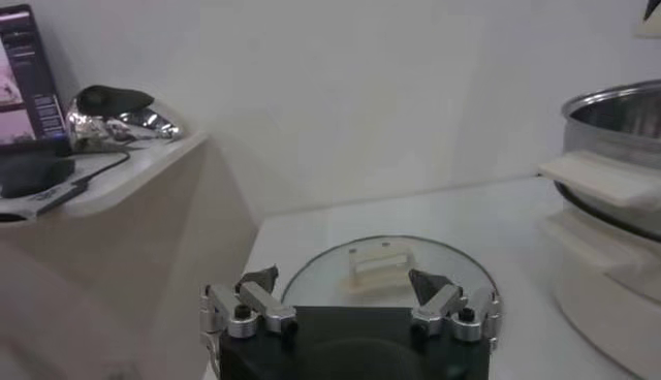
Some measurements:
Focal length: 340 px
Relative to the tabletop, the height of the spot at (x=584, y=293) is 6.1 cm.
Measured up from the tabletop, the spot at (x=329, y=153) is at 11.3 cm.
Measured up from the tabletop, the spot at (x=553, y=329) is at 0.0 cm.
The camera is 32.1 cm above the tabletop.
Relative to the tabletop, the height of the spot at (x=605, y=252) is 13.9 cm.
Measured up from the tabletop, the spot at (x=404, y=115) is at 16.7 cm.
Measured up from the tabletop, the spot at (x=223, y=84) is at 27.8 cm.
